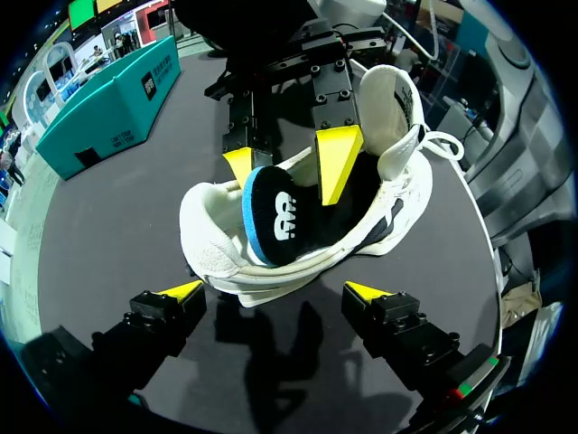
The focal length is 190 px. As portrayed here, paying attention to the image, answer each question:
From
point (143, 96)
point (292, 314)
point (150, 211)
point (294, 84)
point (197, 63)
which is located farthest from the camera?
point (197, 63)

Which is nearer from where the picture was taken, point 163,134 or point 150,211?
point 150,211

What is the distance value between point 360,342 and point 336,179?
0.169 m

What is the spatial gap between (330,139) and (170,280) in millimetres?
198

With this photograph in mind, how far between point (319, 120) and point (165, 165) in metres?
0.240

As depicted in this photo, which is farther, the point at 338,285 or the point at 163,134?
the point at 163,134

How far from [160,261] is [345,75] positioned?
0.782ft

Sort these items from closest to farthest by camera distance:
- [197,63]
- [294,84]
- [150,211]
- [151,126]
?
1. [150,211]
2. [151,126]
3. [294,84]
4. [197,63]

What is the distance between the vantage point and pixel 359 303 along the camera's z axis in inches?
3.11

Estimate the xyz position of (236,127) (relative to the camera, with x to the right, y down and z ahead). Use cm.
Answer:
(-3.3, -6.3, 12.2)

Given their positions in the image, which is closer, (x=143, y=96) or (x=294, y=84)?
(x=143, y=96)

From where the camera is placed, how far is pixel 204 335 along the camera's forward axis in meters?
0.150

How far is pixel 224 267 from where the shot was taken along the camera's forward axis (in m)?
0.086

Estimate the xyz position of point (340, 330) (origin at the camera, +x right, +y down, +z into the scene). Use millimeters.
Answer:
(56, 113, 161)

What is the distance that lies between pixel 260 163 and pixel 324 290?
0.446 feet

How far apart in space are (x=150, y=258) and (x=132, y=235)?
0.047 meters

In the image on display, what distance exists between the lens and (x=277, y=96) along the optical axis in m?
0.324

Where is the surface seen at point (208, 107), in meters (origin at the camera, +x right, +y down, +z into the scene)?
(-0.144, -0.209, 0.302)

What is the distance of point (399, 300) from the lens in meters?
0.065

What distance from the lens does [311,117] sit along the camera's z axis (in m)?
0.298

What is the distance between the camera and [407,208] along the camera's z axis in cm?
17.1

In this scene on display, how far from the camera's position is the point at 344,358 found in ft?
0.481

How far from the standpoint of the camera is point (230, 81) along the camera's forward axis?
0.115 metres
